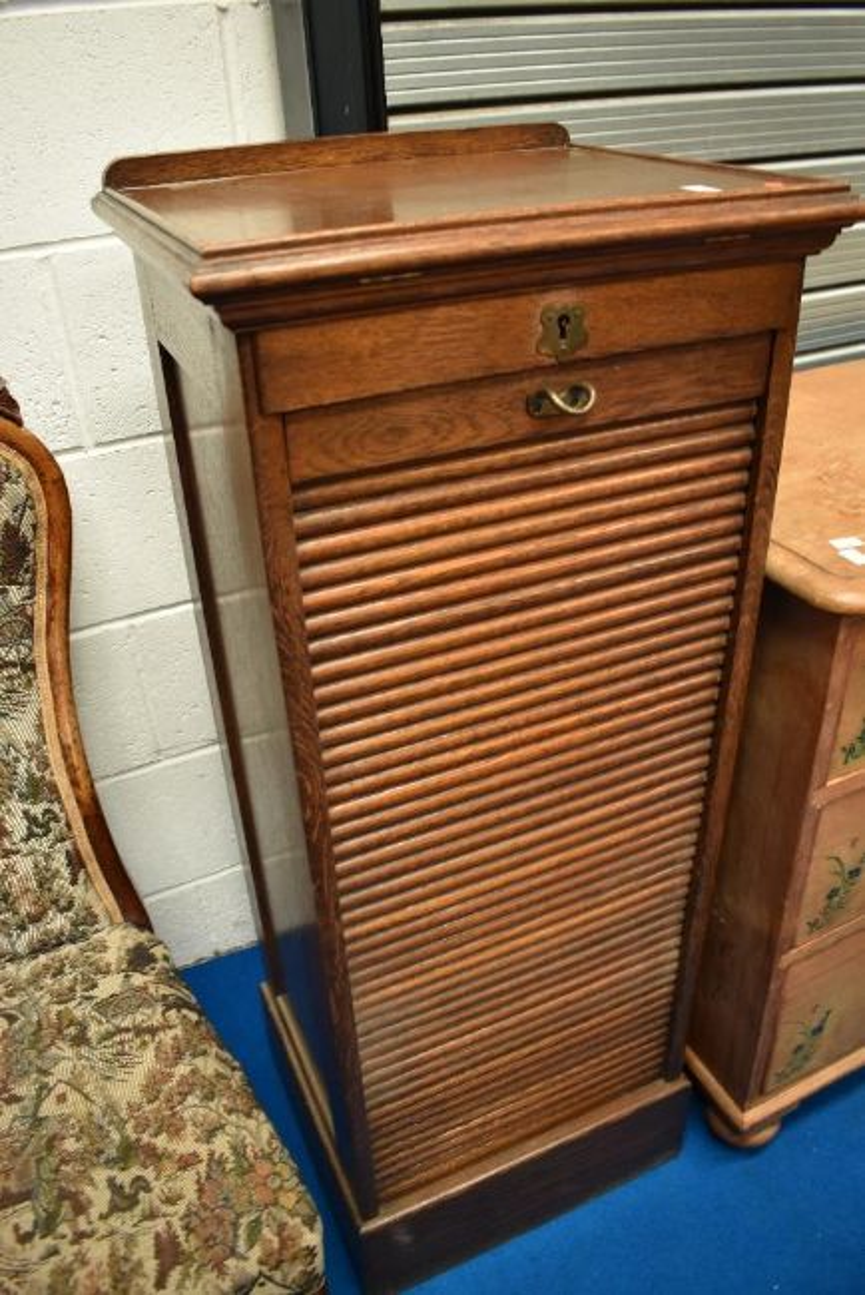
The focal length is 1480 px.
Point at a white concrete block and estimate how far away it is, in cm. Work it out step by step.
Pixel: (106, 341)
Endpoints: (90, 248), (124, 437)
Size in the image = sqrt((124 - 90)**2 + (437 - 248)**2) = 192 px
Physical size ~ 21.7 cm
Depth = focal length * physical size / size in the image = 1480 * 21.7 / 192 = 167.3 cm
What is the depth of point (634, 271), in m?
1.19
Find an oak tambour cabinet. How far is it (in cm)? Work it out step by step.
Pixel: (473, 620)
Endpoints: (465, 134), (489, 1242)
Size in the image = sqrt((489 - 465)**2 + (1242 - 134)**2) = 1108 px
Physical size ~ 99.7 cm
Depth = focal length * physical size / size in the image = 1480 * 99.7 / 1108 = 133.2 cm
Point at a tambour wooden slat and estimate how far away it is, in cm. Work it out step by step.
Pixel: (515, 491)
Endpoints: (299, 538), (750, 439)
Size in the image = sqrt((750 - 299)**2 + (538 - 439)**2) = 462 px
Physical size ~ 39.1 cm
Depth = focal length * physical size / size in the image = 1480 * 39.1 / 462 = 125.3 cm
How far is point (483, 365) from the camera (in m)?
1.18
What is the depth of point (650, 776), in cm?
148.7
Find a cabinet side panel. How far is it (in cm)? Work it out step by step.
Pixel: (242, 646)
Endpoints: (158, 275), (331, 1112)
Size in the image = sqrt((331 - 158)**2 + (1112 - 275)**2) = 855 px
Physical size ~ 83.8 cm
Depth = focal length * physical size / size in the image = 1480 * 83.8 / 855 = 145.1 cm
